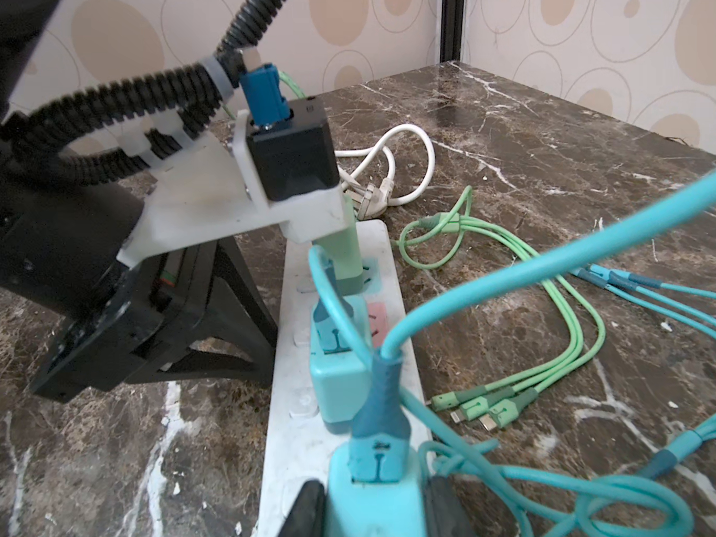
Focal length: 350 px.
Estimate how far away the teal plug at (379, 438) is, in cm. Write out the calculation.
Real size ≈ 2.6 cm
Endpoints: (376, 482), (386, 360)
Apparent size = √((386 - 376)² + (482 - 360)²) = 122 px
Depth = focal length · real size / apparent size = 350 · 2.6 / 122 = 7.5 cm
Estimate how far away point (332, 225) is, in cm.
15.3
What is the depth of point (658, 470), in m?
0.168
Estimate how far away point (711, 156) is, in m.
0.365
